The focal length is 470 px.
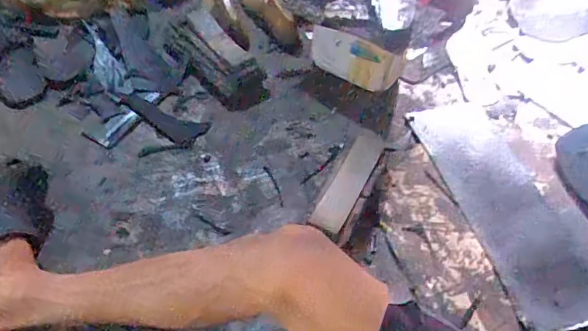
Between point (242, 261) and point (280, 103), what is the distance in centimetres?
46.7

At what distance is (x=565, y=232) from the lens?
0.775 metres

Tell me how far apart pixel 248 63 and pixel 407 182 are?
0.402 meters

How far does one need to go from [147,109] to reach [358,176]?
0.424 meters

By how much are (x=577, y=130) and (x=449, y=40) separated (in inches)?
12.50

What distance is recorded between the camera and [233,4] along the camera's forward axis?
1091 millimetres

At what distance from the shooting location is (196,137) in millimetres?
892

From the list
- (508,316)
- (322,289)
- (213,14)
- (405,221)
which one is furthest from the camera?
(213,14)

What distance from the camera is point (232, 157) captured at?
34.08 inches

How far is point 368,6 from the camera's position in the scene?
877 mm

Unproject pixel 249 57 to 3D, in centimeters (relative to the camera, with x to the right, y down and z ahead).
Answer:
(-9.1, -21.9, 96.7)

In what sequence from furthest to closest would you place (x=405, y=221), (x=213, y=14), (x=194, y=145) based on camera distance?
(x=213, y=14) → (x=194, y=145) → (x=405, y=221)

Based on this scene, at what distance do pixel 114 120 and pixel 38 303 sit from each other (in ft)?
1.302

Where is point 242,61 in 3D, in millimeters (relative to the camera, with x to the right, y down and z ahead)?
(-105, -210, 959)

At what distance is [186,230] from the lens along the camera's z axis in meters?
0.777

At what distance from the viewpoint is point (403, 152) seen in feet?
2.805

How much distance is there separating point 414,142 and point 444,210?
14.5cm

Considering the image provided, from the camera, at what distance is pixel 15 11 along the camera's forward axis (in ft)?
3.427

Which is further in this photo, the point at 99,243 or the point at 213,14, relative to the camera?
the point at 213,14

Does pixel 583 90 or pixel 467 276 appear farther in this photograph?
pixel 583 90

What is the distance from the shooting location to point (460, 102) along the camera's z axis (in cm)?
94.6

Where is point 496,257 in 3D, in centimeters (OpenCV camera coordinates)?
(32.5, 14.8, 74.8)

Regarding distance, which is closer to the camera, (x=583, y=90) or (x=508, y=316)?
(x=508, y=316)
